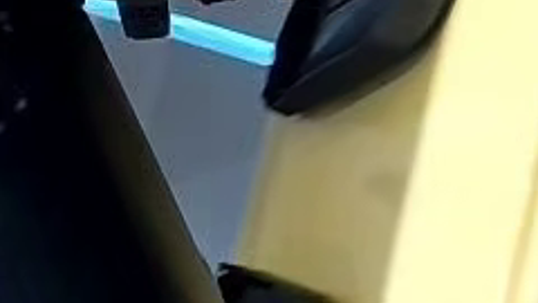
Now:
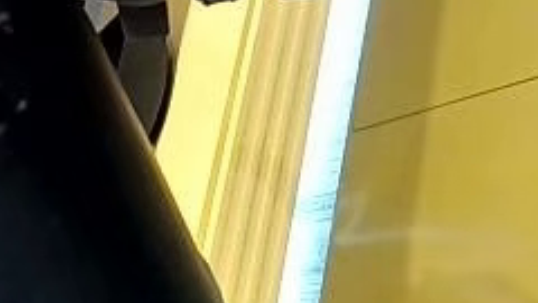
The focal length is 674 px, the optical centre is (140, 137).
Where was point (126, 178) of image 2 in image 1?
on the gripper
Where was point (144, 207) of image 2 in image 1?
on the gripper
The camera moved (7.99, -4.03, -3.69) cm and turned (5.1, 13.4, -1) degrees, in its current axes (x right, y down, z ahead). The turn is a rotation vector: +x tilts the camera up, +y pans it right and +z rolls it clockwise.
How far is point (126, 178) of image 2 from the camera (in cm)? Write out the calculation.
Same point in image 1: it moves with the camera, so can't triangulate
Depth ≈ 6.9 cm
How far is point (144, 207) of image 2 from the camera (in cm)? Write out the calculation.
Same point in image 1: it moves with the camera, so can't triangulate
Depth ≈ 7.0 cm
